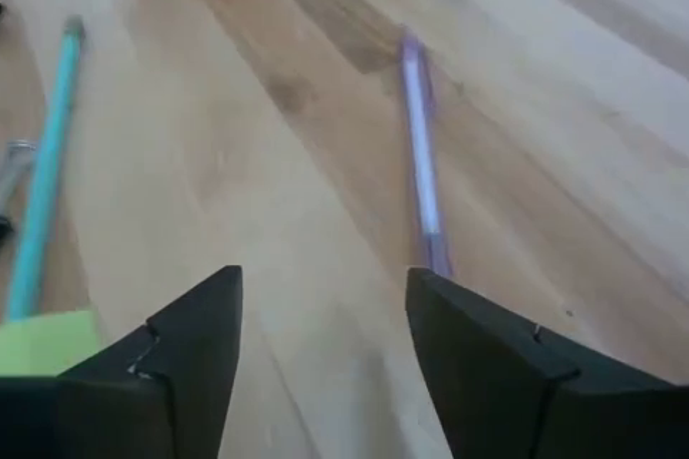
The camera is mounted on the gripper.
Q1. When the purple pen near (418, 89) is moved to the teal pen near (44, 183), does it go right or left in the photo?
Options: left | right
A1. left

Q2. In the image, is the purple pen near (418, 89) down or up with respect to the teal pen near (44, 183)?
Options: up | down
A2. up

